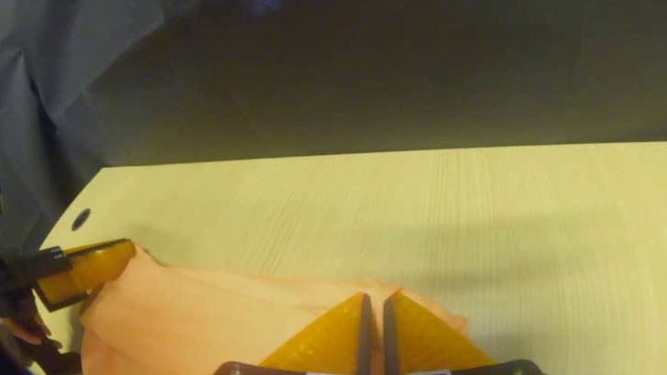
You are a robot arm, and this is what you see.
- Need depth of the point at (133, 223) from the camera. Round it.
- Roughly 27 cm from the viewpoint.
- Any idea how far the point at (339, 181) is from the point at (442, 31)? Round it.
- Straight line: 14 cm.
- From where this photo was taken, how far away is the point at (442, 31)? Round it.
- It's 15 cm away.
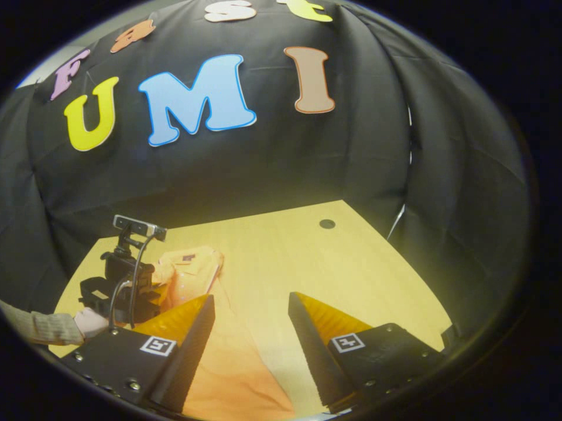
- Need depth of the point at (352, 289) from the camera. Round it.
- Roughly 36 cm from the viewpoint.
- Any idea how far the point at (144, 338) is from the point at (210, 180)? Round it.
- Straight line: 60 cm.
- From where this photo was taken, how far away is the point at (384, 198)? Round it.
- It's 67 cm away.
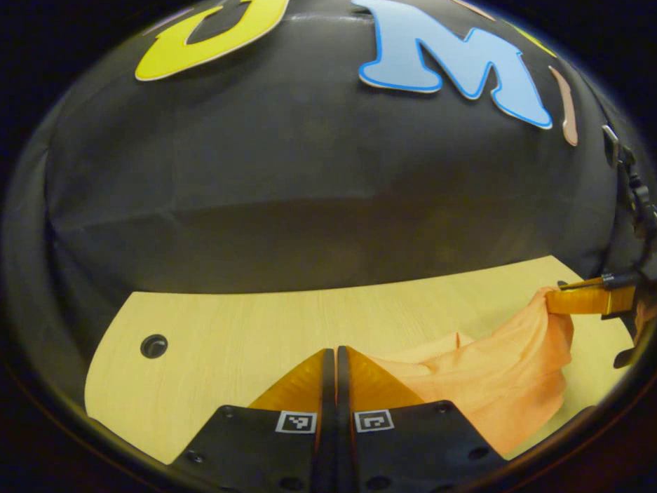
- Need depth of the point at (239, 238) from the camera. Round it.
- Roughly 31 cm from the viewpoint.
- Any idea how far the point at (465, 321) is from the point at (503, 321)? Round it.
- Straight line: 9 cm.
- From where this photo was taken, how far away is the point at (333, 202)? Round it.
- It's 30 cm away.
